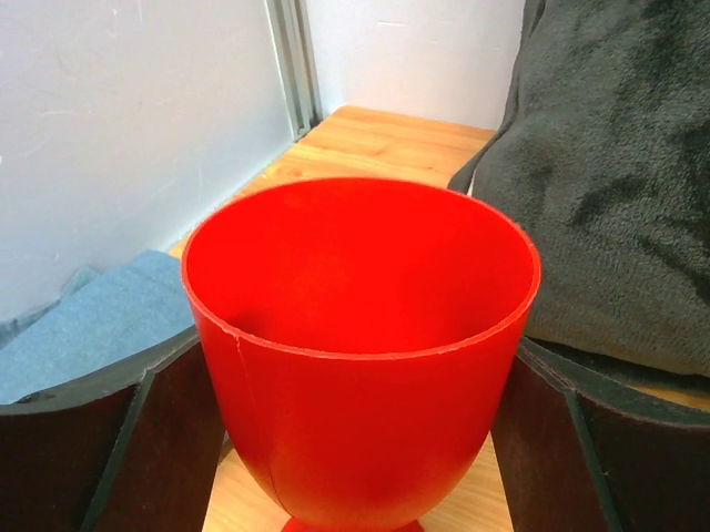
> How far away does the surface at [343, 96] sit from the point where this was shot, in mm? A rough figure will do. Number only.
531
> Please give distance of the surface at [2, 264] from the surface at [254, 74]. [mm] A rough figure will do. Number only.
302
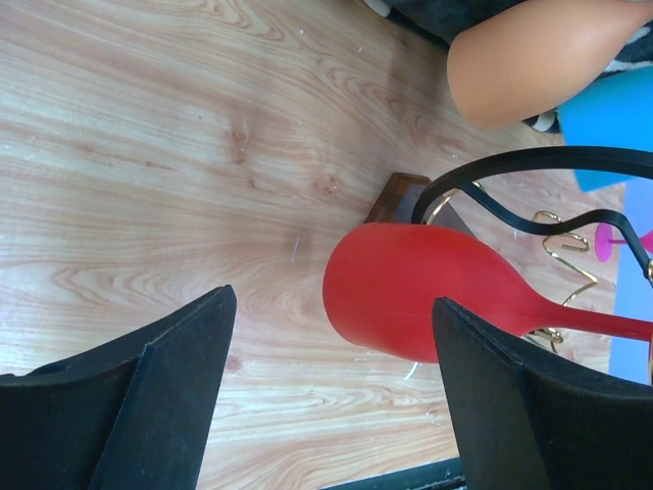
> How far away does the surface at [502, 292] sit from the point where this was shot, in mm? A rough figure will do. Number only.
181
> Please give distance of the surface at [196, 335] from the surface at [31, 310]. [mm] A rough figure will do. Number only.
189
